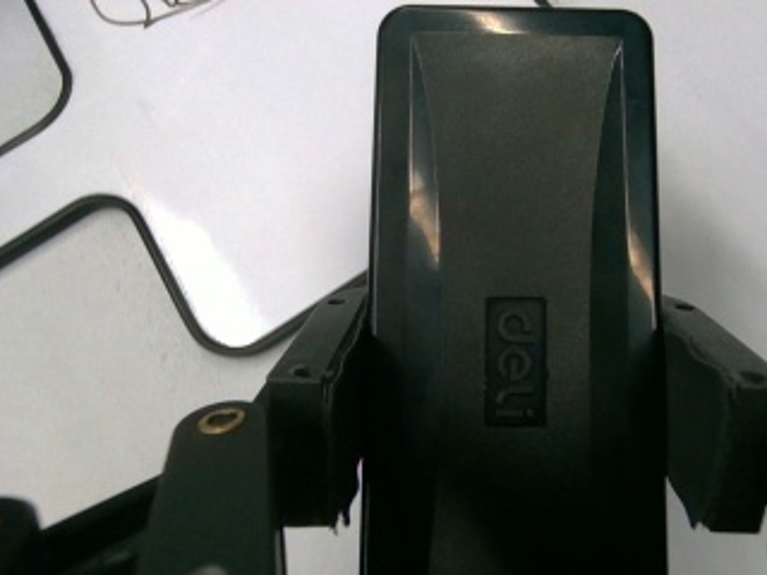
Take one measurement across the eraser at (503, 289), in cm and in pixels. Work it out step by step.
True size ≈ 4.2 cm
Edge pixels: (370, 289), (657, 289)
Size in the image = 657 - 370 = 287 px
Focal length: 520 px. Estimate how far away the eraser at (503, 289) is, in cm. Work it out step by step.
Distance from the camera = focal length · true size / size in the image = 520 · 4.2 / 287 = 7.6 cm
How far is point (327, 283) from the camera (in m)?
0.163
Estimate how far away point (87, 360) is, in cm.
16.9
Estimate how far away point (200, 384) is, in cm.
16.3
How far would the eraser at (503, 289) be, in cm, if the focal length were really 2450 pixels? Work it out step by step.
Distance from the camera = focal length · true size / size in the image = 2450 · 4.2 / 287 = 35.9 cm
